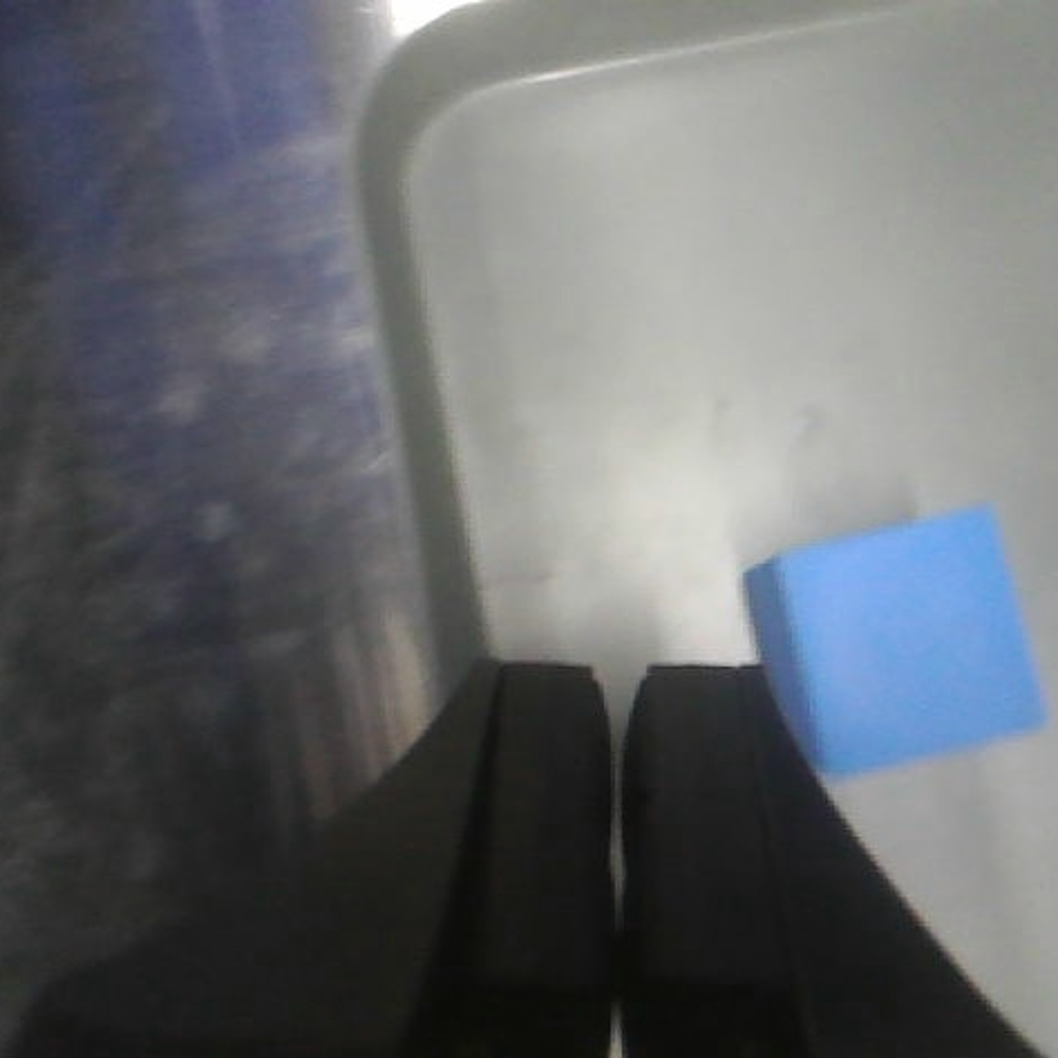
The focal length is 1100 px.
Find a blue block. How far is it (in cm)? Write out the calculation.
Pixel: (895, 638)
Opposite edges: (865, 532), (922, 758)
Apparent size = √((922 − 865)² + (758 − 532)²) = 233 px
Actual size ≈ 3.4 cm
Distance = focal length × actual size / apparent size = 1100 × 3.4 / 233 = 16.1 cm
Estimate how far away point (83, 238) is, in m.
0.217
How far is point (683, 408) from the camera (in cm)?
20.9
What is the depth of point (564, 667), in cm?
11.9
